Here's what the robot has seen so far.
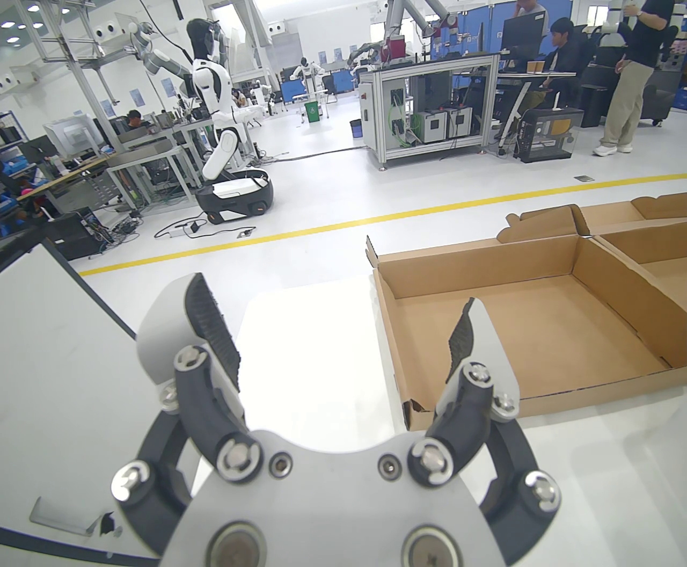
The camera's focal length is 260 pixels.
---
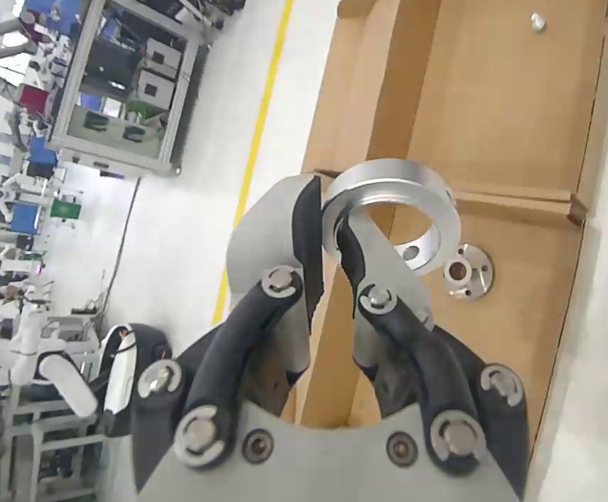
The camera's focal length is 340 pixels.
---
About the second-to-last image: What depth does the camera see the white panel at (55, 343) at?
It's roughly 33 cm from the lens.

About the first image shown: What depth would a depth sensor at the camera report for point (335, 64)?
Estimated at 576 cm.

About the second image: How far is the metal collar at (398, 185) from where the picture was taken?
Looks like 12 cm.

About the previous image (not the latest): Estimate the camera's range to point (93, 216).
The camera is 256 cm from point (93, 216).

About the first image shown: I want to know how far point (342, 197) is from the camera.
I'd say 254 cm.

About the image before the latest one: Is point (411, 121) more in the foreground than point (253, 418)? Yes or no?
no

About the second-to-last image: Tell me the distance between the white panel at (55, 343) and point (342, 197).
Somewhere around 246 cm.

